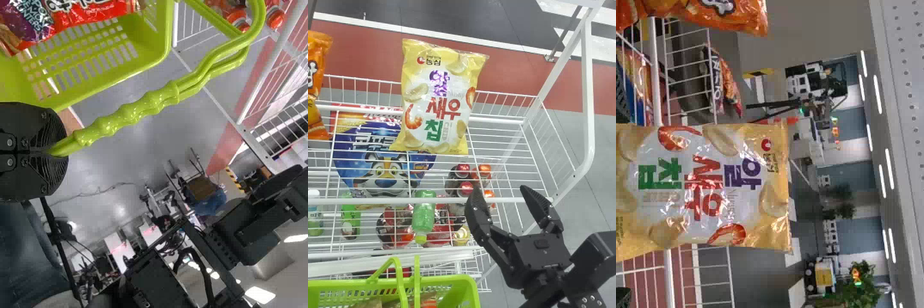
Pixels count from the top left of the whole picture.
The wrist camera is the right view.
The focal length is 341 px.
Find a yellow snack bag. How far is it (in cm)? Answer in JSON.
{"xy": [701, 190], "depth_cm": 41.6}
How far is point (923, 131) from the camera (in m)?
0.428
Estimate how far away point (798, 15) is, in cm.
193.4
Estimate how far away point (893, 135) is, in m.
0.437
